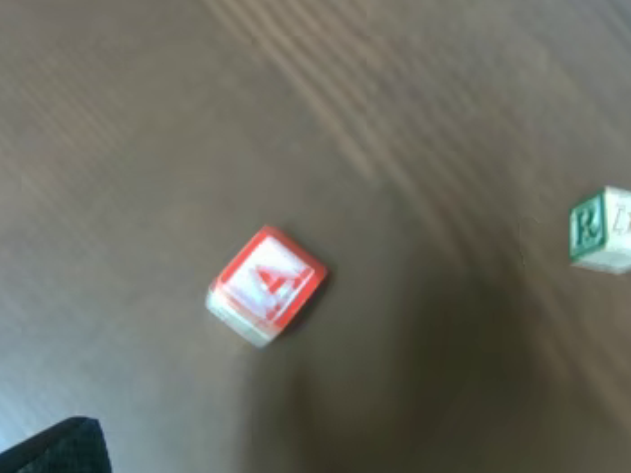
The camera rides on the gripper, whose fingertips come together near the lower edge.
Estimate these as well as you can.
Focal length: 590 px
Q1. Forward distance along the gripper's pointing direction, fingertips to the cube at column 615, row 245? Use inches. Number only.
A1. 7.0

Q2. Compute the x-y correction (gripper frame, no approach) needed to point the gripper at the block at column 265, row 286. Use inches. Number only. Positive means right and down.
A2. -1.5, 1.4

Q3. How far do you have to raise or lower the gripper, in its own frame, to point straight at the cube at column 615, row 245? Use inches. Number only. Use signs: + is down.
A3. 1.9

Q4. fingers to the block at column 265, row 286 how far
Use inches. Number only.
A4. 5.0

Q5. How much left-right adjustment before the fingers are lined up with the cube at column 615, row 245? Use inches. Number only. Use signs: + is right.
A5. 4.6

